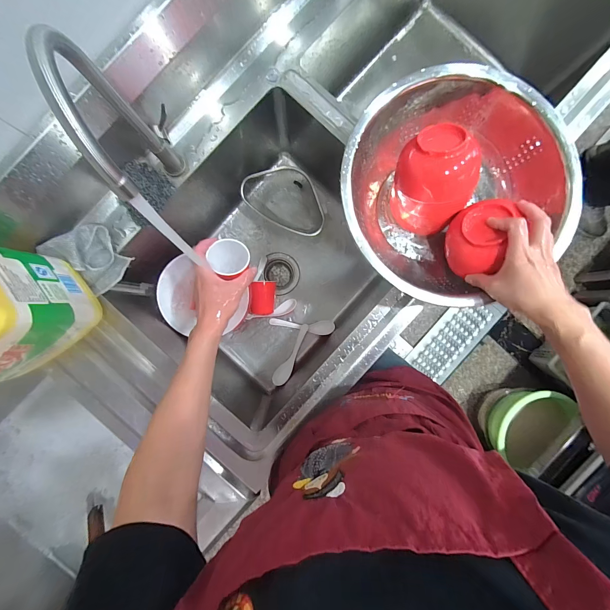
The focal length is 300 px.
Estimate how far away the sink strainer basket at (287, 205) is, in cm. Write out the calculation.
Edges: (241, 182), (323, 226)
Physical size across the view ≈ 23.7 cm
Size in the image = √((323 - 241)² + (226 - 182)²) = 93 px
Depth = focal length × physical size / size in the image = 300 × 23.7 / 93 = 76.5 cm
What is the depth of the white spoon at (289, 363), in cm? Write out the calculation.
Edges: (308, 326), (275, 386)
Physical size across the view ≈ 17.7 cm
Size in the image = √((308 - 275)² + (386 - 326)²) = 68 px
Depth = focal length × physical size / size in the image = 300 × 17.7 / 68 = 78.1 cm
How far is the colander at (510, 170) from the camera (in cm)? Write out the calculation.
Edges: (461, 63), (461, 307)
Physical size across the view ≈ 39.3 cm
Size in the image = 307 - 63 = 244 px
Depth = focal length × physical size / size in the image = 300 × 39.3 / 244 = 48.3 cm
